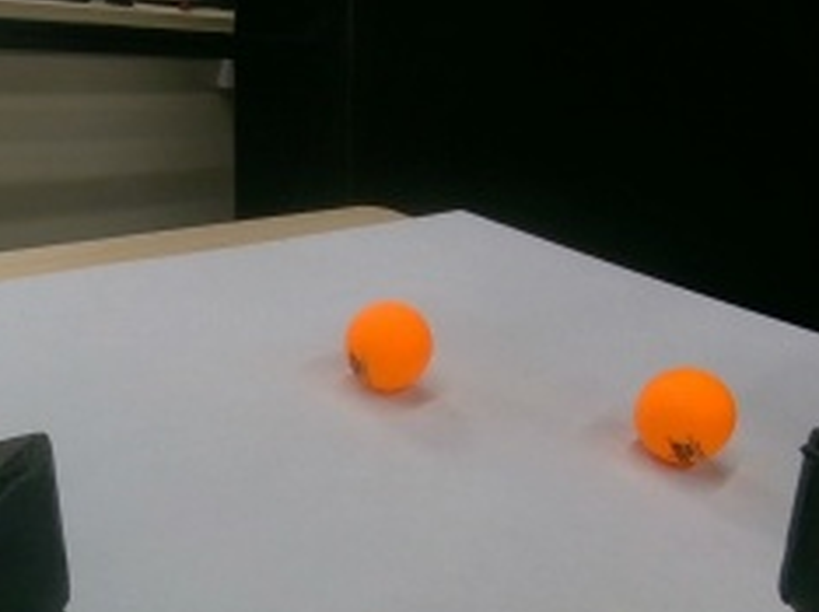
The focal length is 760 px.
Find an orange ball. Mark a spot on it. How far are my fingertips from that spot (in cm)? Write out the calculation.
Where the fingertips would meet: at (411, 463), depth ≈ 11.4 cm
Orange ball: at (684, 403), depth ≈ 30.4 cm
Forward = object depth - fingertip depth = 30.4 - 11.4 = 19.0 cm
Right of the fingertips ≈ 12.5 cm
Down from the fingertips ≈ -1.1 cm
Straight-line distance = √(forward² + right² + down²) = √(19.0² + 12.5² + (-1.1)²) = 22.8 cm
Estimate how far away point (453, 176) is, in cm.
123.2
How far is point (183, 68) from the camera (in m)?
1.66
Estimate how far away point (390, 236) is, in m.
0.56
